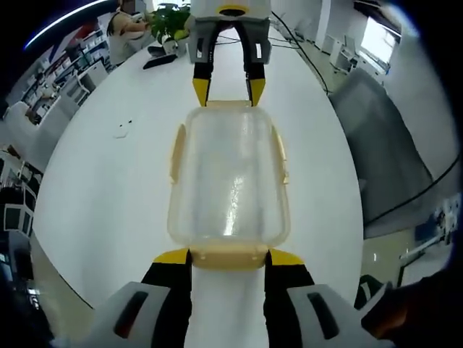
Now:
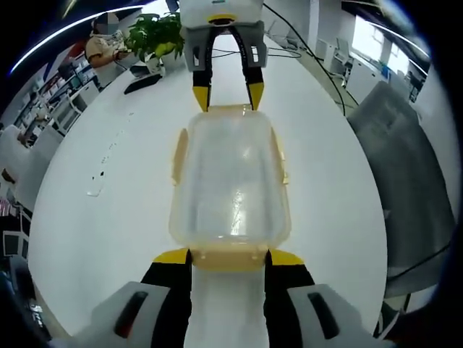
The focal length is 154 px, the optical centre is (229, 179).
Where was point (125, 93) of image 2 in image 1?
[144, 68]
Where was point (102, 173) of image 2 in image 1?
[128, 122]
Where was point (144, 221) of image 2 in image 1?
[166, 147]
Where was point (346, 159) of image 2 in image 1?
[320, 120]
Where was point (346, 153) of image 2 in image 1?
[320, 117]
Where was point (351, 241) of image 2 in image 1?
[320, 172]
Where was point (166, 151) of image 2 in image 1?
[185, 106]
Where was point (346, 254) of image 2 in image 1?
[316, 179]
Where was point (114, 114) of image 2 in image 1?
[135, 83]
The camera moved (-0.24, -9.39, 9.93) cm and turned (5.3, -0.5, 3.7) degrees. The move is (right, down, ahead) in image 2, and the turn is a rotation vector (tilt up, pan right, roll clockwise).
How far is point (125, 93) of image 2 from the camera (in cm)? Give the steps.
Match in image 1: (144, 68)
Lens distortion: too large to triangulate
Depth by eye ≈ 45.8 cm
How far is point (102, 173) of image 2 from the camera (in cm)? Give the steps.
Match in image 1: (128, 122)
Lens distortion: too large to triangulate
Depth by eye ≈ 25.6 cm
